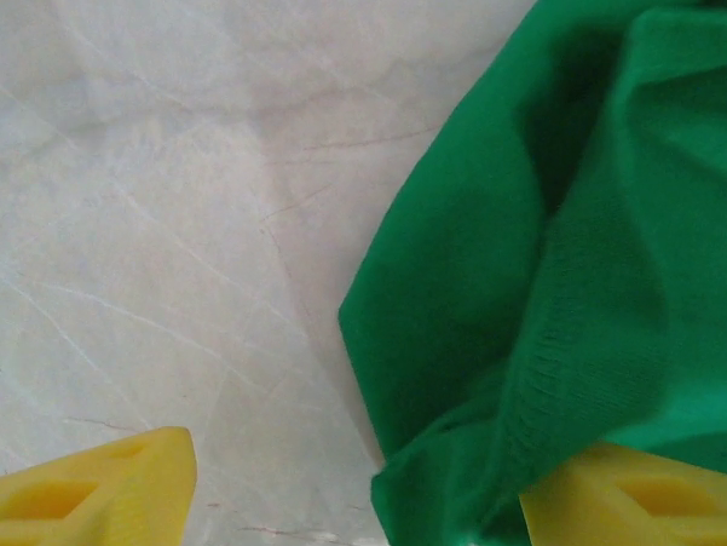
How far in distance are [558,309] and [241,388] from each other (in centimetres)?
7.7

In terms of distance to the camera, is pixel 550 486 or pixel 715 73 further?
pixel 715 73

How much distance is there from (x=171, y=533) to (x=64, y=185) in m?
0.089

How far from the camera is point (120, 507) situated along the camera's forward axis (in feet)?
0.212

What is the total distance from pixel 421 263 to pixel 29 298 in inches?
3.99

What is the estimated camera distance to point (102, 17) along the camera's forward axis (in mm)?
120

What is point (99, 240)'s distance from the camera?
120mm

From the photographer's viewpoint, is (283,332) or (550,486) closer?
(550,486)

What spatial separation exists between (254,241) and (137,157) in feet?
0.123

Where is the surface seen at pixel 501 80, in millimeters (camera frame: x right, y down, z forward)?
(32, -44, 109)

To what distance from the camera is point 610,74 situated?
4.27 inches

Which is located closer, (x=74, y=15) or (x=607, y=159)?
(x=607, y=159)

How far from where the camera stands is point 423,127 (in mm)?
117

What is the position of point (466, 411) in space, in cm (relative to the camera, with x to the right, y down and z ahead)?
(2.2, 3.0, 10.4)

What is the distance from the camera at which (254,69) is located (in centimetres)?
11.8

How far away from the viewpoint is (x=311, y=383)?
11.8cm

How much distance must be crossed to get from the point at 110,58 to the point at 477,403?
0.124m

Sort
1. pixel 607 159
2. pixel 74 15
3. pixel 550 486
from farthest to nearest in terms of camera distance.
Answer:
pixel 74 15 → pixel 607 159 → pixel 550 486

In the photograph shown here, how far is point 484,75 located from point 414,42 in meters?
0.019

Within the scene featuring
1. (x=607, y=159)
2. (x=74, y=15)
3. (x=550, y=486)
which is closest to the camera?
(x=550, y=486)

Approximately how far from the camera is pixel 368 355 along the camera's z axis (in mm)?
114

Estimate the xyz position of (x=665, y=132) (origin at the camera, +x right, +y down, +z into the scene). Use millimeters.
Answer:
(67, -31, 107)

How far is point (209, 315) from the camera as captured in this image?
11.9 centimetres
